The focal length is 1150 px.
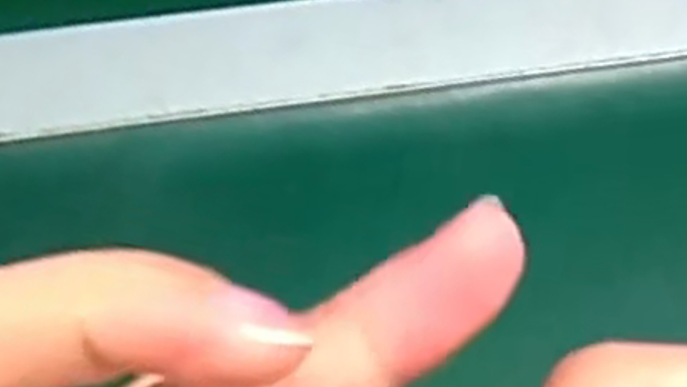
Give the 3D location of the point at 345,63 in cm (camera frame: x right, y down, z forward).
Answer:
(0.1, -4.7, 42.2)

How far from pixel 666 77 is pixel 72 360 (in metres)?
0.316

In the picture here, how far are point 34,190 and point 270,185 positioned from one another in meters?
0.079

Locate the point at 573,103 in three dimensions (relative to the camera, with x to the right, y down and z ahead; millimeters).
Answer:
(79, -31, 393)

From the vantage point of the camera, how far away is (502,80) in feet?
1.343

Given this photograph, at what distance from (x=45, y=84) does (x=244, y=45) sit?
0.072 m

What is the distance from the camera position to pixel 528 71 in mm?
412

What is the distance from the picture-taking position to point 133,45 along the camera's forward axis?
1.424ft

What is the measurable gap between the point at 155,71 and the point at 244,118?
0.127 feet

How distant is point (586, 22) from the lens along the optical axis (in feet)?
1.361

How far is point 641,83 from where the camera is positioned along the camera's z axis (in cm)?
39.6

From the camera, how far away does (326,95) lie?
0.419m

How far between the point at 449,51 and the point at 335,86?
4.3 cm

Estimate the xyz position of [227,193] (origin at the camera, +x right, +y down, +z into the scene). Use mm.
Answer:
(-38, 0, 395)

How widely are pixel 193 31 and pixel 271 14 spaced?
0.029m

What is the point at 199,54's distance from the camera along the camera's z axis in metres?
0.430

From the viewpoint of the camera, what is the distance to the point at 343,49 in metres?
0.423

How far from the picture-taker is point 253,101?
16.61 inches
